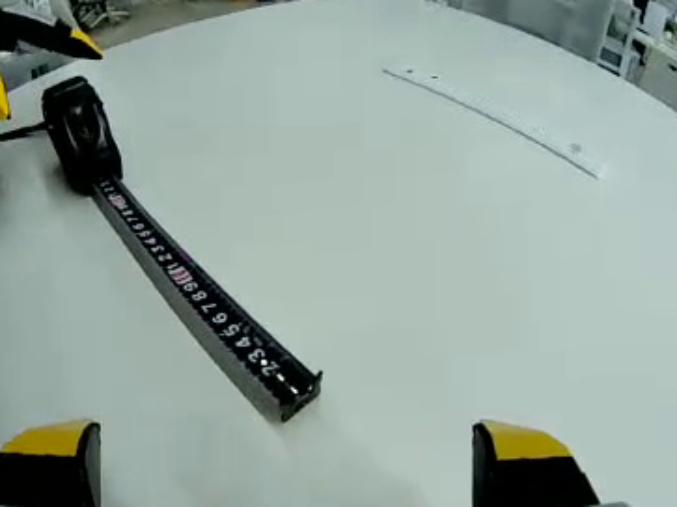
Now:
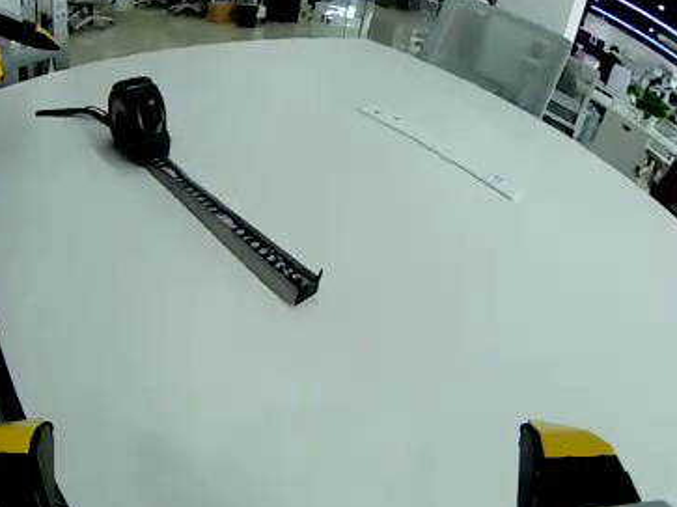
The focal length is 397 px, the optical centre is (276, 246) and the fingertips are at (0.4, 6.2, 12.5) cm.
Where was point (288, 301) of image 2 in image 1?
[272, 417]
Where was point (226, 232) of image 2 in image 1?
[180, 298]
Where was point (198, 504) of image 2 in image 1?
out of view
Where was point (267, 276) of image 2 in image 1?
[239, 376]
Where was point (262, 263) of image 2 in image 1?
[229, 355]
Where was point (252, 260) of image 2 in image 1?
[216, 347]
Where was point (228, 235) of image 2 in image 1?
[183, 302]
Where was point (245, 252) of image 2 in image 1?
[205, 334]
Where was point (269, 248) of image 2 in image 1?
[242, 325]
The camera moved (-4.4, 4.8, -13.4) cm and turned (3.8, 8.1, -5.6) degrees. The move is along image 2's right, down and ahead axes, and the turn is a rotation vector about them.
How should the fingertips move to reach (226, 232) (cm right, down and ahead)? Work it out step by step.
In image 1: (180, 298)
Lens distortion: small
Corrected for the turn = (180, 298) rotated by (-3.8, -8.1, 5.6) degrees = (110, 315)
Parallax in x = 110 - 226 = -116 px
Pixels from centre = 110 - 276 = -166 px
Depth = (focal length * move right - pixels from centre * move ahead) / parallax = (397 * (-4.4) - (-166) * (-13.4)) / (-116) = (-1746.8 - 2224.4) / (-116) = -3971.2 / (-116) = 34.2 cm
Right of the camera = (x - centre x) * depth / focal length = (226 - 276) * 34.2 / 397 = -4.3 cm
Down from the camera = (y - centre y) * depth / focal length = (232 - 246) * 34.2 / 397 = -1.2 cm
From the fingertips = (right, down, depth) - fingertips = (-4.3, -1.2, 34.2) - (0.4, 6.2, 12.5) = (-4.7, -7.4, 21.7) cm
Between the fingers? no
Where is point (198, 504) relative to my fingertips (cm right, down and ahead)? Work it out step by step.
In image 1: out of view, so can't triangulate
Depth ≈ 18.3 cm
Right of the camera ≈ -4.3 cm
Down from the camera ≈ 14.3 cm
From the fingertips = (right, down, depth) - fingertips = (-4.3, 14.3, 18.3) - (0.4, 6.2, 12.5) = (-4.7, 8.1, 5.8) cm
Between the fingers? no
